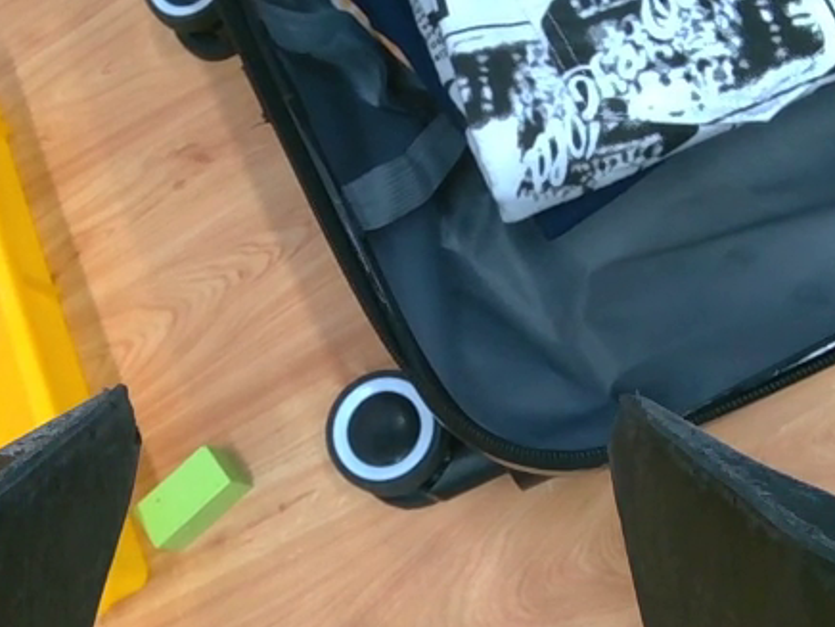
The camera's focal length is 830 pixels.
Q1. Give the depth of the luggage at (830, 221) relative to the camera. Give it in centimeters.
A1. 31.8 cm

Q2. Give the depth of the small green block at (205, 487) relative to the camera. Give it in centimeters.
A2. 39.4 cm

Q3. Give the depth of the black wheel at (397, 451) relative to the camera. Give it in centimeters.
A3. 34.3 cm

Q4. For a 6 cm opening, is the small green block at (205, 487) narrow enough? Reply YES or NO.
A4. YES

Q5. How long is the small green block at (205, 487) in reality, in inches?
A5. 2.2 in

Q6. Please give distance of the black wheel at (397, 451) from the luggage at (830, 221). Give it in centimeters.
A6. 19.3 cm

